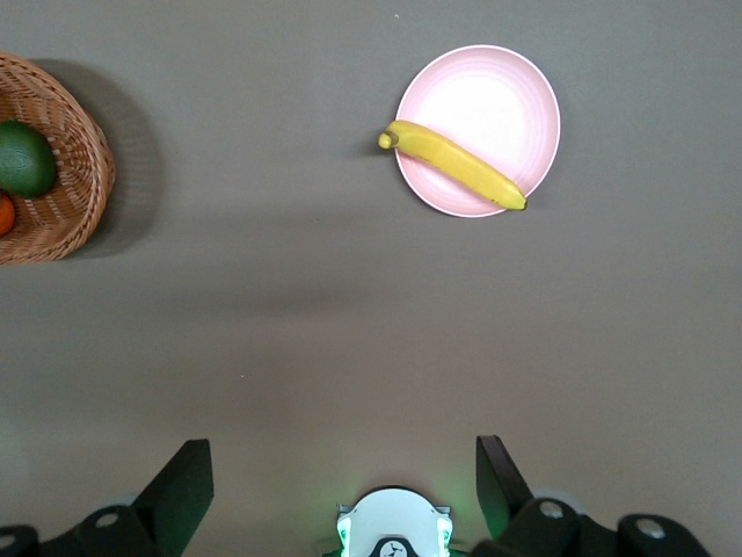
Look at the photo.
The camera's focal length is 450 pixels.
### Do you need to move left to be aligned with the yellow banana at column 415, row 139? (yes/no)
no

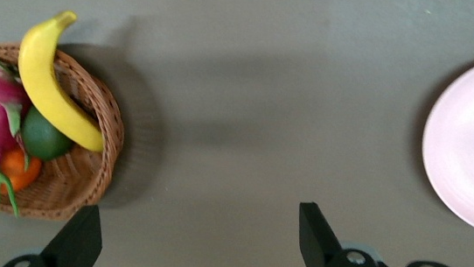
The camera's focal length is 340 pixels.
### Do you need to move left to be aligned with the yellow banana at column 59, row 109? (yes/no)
yes

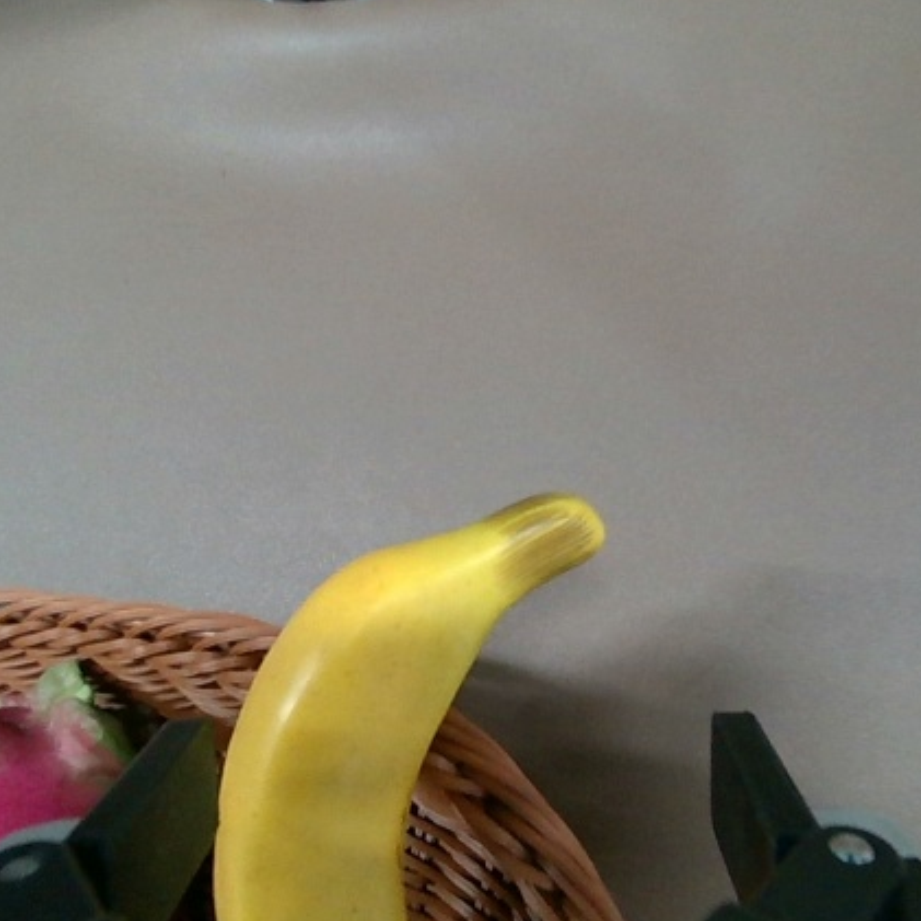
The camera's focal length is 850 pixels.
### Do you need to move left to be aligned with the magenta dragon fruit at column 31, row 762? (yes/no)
yes

